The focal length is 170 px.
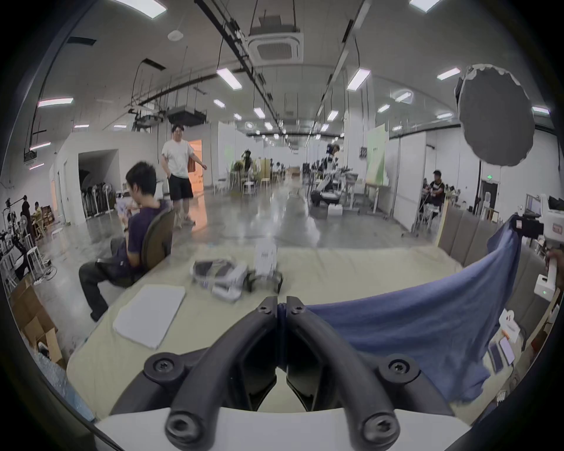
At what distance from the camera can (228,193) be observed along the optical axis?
5642mm

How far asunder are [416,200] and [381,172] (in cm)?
129.6

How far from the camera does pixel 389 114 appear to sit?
4.782 metres

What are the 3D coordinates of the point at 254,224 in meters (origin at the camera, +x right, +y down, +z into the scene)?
(-0.490, -0.035, 2.907)

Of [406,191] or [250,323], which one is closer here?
[250,323]

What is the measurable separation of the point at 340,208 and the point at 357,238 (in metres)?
1.187

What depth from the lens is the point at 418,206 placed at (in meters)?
2.150

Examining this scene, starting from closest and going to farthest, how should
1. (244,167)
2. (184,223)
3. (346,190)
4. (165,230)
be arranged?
(165,230) < (184,223) < (346,190) < (244,167)

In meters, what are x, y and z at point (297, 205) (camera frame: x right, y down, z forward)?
(0.378, -0.520, 4.132)

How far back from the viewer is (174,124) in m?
4.872

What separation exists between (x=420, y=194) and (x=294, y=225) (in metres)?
2.253

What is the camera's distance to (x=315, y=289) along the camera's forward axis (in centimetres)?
68.6

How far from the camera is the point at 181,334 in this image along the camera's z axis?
41.3cm

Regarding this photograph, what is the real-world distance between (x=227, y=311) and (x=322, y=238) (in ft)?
6.468

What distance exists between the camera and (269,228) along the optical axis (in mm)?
2719

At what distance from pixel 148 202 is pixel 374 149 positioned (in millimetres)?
4385

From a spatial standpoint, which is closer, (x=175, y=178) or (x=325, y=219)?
(x=175, y=178)

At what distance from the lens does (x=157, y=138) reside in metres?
4.993

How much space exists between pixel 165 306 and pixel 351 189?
4.275 meters

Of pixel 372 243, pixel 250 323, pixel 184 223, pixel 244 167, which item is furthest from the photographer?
pixel 244 167

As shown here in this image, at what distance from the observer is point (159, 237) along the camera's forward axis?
2.564 ft

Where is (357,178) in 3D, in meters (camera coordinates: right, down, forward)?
(1.841, -1.174, 3.719)

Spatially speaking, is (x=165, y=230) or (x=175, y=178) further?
(x=175, y=178)
